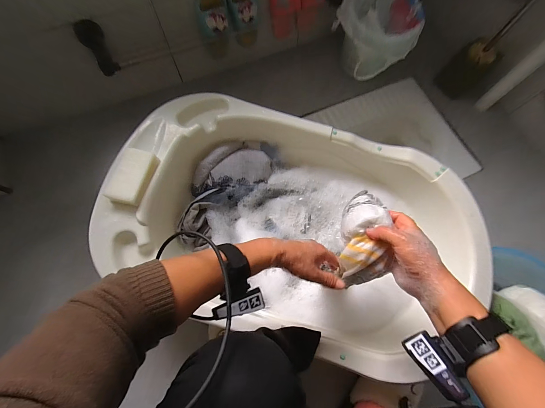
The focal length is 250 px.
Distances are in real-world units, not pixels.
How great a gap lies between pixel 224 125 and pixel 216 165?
4.11 inches

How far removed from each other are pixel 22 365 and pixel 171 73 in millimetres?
897

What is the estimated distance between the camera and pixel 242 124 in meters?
0.66

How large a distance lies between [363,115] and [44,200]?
1202mm

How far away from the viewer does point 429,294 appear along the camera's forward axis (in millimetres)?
323

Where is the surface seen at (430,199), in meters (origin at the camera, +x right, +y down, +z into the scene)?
(0.398, -0.010, 0.640)

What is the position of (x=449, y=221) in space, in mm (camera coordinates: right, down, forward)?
(428, 42, 615)

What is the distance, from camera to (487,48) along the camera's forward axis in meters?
0.83

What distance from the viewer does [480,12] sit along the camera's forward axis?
2.718ft

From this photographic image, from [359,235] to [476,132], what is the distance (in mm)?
926

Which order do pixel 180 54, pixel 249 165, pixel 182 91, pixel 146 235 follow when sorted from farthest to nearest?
pixel 182 91, pixel 180 54, pixel 249 165, pixel 146 235

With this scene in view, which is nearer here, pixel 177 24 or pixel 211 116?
pixel 211 116

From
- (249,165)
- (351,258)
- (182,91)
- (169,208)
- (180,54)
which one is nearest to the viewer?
(351,258)

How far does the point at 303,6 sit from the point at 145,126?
24.67 inches

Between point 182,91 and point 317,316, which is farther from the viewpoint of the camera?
point 182,91

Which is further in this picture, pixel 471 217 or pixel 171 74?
pixel 171 74

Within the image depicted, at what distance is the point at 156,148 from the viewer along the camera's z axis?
1.917 ft

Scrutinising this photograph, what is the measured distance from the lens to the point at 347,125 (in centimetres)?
93.2

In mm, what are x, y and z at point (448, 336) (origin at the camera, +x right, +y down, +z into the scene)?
(204, 154, 294)

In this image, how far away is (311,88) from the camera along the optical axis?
35.18 inches

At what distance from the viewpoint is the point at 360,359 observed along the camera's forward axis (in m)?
0.49

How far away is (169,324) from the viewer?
0.28 metres

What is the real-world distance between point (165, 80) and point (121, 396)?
2.931 ft
